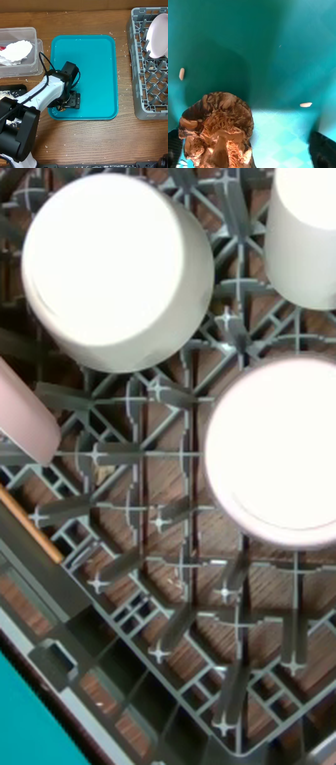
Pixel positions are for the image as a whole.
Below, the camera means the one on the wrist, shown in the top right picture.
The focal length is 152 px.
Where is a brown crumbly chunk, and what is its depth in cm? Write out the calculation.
Pixel: (217, 128)
Edges: (179, 129), (252, 129)
Apparent span = 252 − 179 = 73 px
True span ≈ 3.5 cm
Depth = focal length × true span ÷ apparent span = 152 × 3.5 ÷ 73 = 7.3 cm
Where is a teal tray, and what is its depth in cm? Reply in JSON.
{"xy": [307, 42], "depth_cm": 6.7}
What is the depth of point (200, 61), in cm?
7.3
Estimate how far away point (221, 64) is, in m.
0.07
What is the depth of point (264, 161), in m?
0.11
